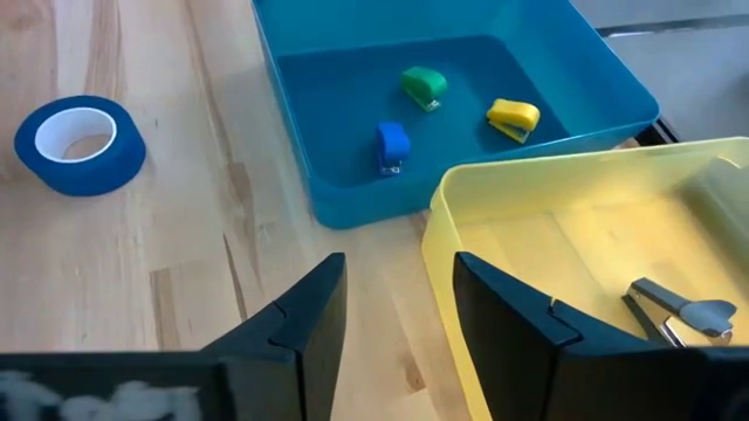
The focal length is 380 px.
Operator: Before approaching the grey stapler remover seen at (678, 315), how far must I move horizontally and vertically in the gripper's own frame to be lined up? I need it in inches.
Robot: It's 6.7 in right and 3.2 in down in the gripper's frame.
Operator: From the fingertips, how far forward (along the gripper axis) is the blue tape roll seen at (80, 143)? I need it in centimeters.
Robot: 15.3 cm or so.
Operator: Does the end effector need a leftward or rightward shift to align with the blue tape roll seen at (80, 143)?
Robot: Left.
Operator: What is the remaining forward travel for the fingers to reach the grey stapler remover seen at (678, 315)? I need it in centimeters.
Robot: Something like 9.2 cm.
